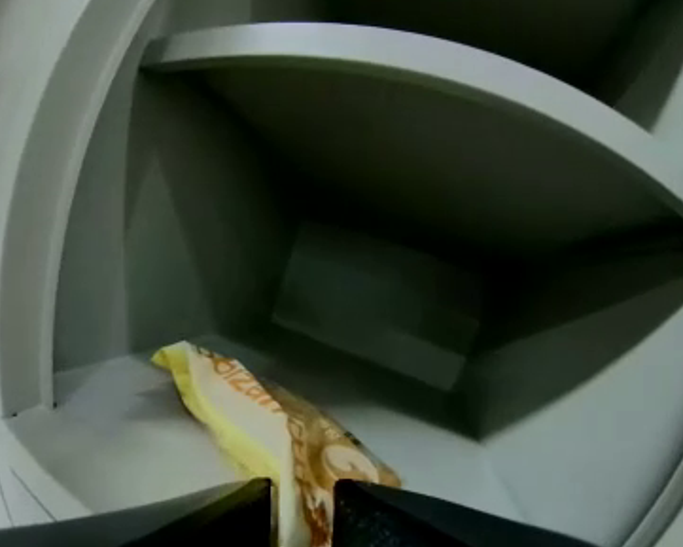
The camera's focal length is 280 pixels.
Point x=428, y=301 lies at roughly 17.0 inches from the camera.
The yellow snack bag near x=254, y=415 and the shelf near x=462, y=133 sit about 6.7 inches from each other.
The yellow snack bag near x=254, y=415 has a depth from the camera of 4.2 inches.
Measured from the camera, point x=362, y=89 is 5.4 inches away.
